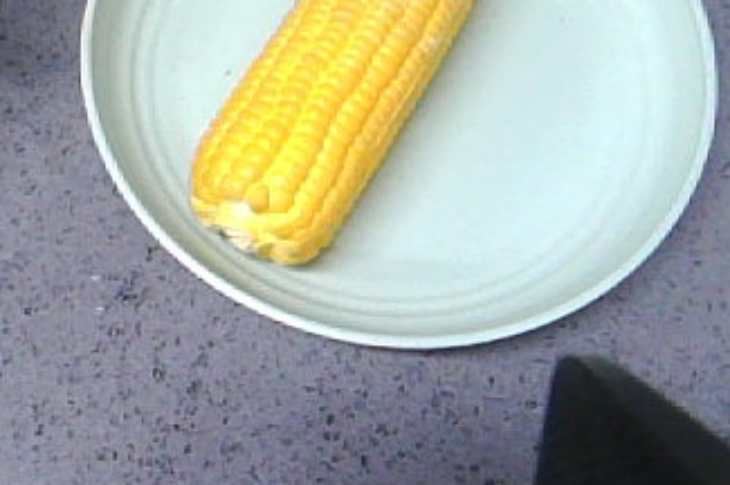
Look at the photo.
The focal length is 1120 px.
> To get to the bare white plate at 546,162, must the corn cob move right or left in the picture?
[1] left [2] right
2
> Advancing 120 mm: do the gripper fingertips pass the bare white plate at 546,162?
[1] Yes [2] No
2
